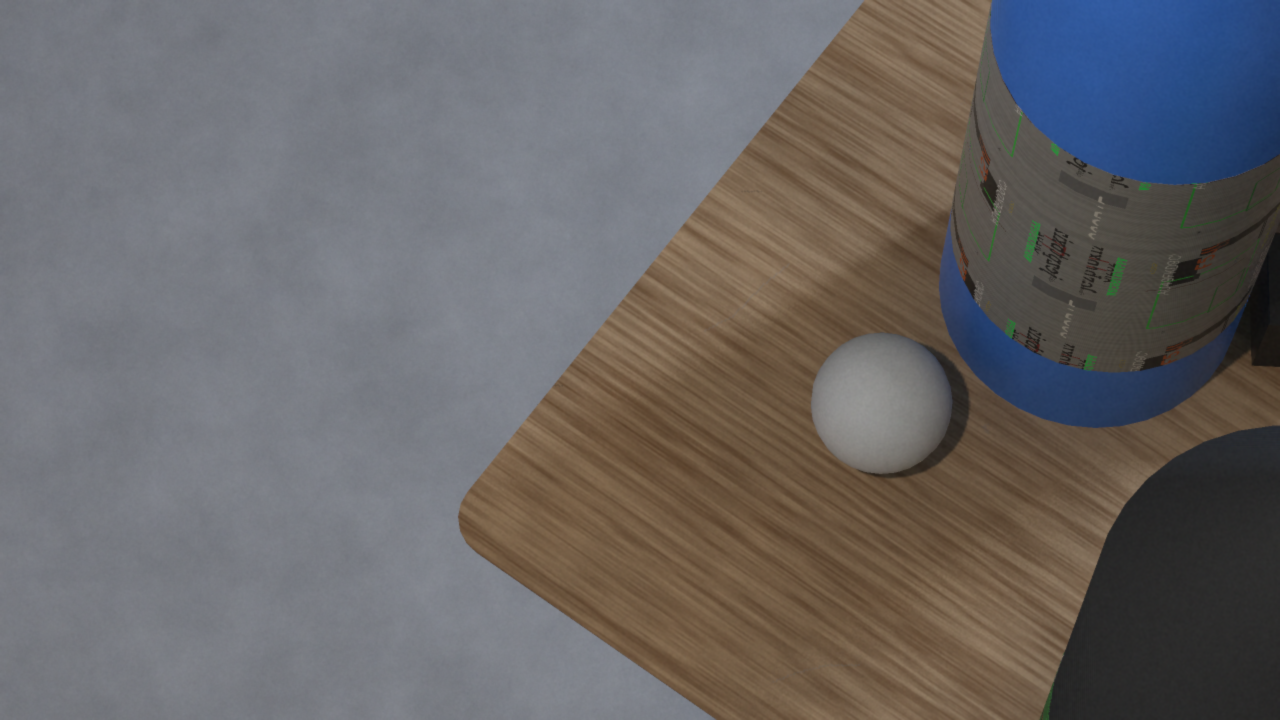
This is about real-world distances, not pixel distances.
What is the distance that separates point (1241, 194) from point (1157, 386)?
0.117 m

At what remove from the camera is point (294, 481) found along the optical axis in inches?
74.54

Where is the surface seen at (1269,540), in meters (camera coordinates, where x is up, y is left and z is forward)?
(-0.035, -0.121, 0.639)

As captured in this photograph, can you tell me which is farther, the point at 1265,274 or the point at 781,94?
the point at 781,94

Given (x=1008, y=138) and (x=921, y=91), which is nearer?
(x=1008, y=138)

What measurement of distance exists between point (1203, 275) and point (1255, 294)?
99mm

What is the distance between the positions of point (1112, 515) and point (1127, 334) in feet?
0.233

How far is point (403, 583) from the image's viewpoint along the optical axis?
73.56 inches

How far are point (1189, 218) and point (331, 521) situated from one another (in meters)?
1.104

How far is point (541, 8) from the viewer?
2018 mm

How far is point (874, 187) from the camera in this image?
38.89 inches

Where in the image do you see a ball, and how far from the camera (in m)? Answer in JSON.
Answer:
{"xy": [881, 403], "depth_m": 0.918}

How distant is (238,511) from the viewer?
6.187 feet

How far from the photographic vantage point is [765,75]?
2000 mm

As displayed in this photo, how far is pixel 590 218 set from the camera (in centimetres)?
196.1

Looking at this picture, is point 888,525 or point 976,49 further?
point 976,49

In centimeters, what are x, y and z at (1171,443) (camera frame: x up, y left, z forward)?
(-2.4, -15.3, 95.5)

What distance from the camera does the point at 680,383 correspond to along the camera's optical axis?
962mm
